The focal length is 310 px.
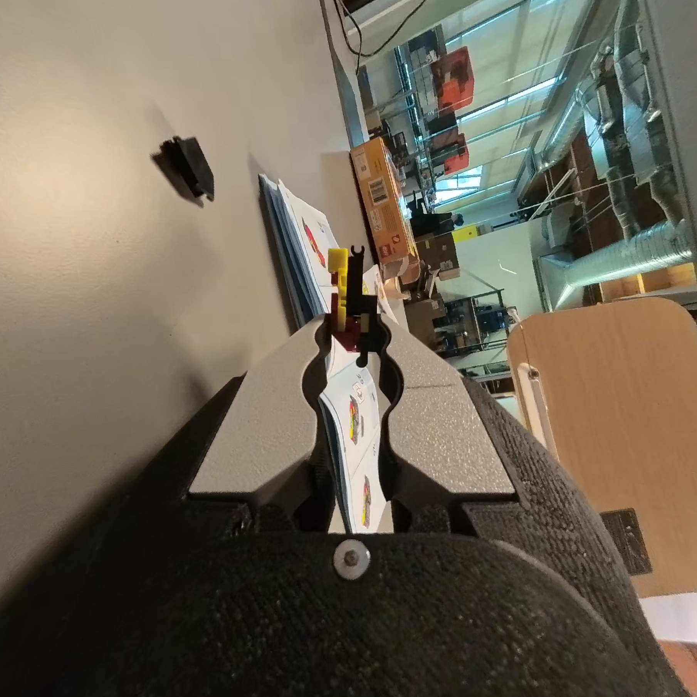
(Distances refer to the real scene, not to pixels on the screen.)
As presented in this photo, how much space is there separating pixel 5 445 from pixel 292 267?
6.18 inches

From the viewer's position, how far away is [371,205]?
0.420 metres

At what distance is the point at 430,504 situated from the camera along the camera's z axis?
0.066 m

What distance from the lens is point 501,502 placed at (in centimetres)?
6.2

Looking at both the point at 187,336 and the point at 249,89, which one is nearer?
the point at 187,336

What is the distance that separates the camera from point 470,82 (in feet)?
10.456

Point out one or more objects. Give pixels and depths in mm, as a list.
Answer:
- partly built lego model [347, 291]: 129 mm
- instruction booklets [301, 231]: 194 mm
- black brick [186, 170]: 128 mm
- orange lego box [384, 199]: 413 mm
- table [104, 254]: 96 mm

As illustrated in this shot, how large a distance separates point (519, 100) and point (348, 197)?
5.929 meters

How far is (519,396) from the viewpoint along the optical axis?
1.283ft

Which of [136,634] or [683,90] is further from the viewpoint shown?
[683,90]

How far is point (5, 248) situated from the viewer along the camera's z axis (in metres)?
0.075

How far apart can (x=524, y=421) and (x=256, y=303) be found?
0.367m

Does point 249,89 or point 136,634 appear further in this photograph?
point 249,89

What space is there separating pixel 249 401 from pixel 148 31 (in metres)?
0.162

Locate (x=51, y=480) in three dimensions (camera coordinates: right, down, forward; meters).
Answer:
(-0.070, 0.031, 0.075)

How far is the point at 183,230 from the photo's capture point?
0.127 metres

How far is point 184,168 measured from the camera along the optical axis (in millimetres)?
128

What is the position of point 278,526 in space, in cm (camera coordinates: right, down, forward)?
(-1.3, 3.3, 5.9)
